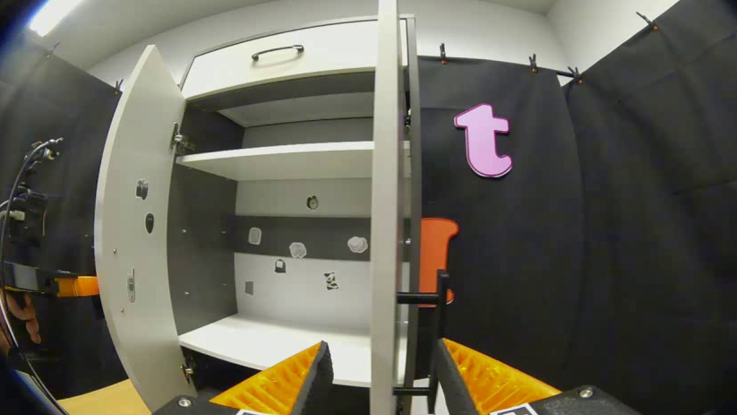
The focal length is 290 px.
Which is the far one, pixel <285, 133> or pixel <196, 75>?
pixel <285, 133>
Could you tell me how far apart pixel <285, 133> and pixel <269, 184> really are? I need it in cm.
16.0
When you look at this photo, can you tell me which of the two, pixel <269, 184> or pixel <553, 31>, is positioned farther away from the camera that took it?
pixel <553, 31>
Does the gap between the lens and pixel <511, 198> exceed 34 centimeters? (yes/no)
Yes.
